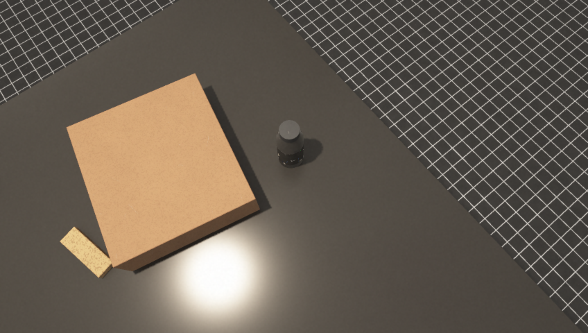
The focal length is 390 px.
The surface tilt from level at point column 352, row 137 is 0 deg.
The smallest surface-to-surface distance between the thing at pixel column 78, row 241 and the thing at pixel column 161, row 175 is 0.7 inches.
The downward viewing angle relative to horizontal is 71 deg.
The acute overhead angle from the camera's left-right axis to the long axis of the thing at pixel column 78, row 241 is 38 deg.
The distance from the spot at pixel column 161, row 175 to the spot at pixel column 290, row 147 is 7.7 inches.
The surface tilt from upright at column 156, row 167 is 90 deg.
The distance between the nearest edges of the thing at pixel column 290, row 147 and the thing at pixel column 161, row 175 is 2.5 inches.
